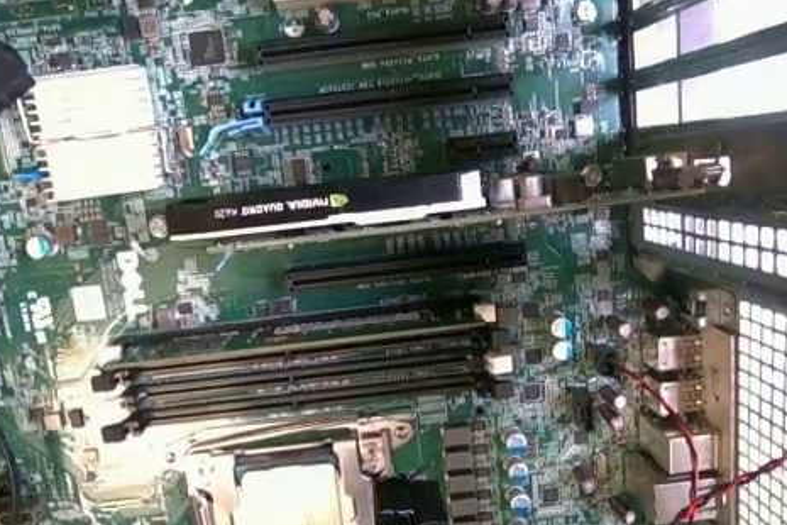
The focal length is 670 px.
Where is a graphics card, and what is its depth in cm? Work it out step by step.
Position in the image: (322, 205)
Opposite edges: (164, 219), (483, 192)
Size in the image = sqrt((483 - 164)**2 + (219 - 192)**2) = 320 px
Real size ~ 9.0 cm
Distance = focal length * real size / size in the image = 670 * 9.0 / 320 = 18.8 cm
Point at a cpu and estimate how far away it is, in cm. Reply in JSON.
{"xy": [293, 503], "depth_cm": 26.9}
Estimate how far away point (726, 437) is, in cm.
24.0
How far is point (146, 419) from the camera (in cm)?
26.4
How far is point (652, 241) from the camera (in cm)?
23.8
